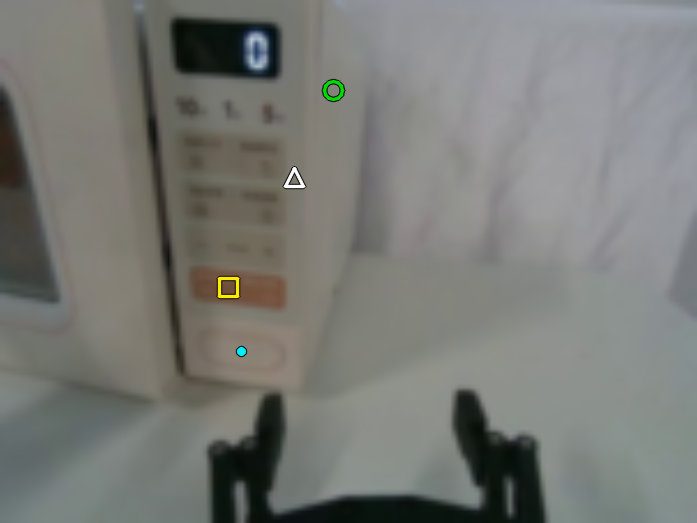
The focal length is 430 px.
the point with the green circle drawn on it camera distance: 26.4 centimetres
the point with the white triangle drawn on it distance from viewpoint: 22.5 centimetres
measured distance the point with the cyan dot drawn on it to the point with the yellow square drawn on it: 4.7 centimetres
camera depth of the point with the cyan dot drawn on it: 27.7 centimetres
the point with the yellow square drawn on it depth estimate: 25.7 centimetres
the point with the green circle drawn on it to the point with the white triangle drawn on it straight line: 7.5 centimetres
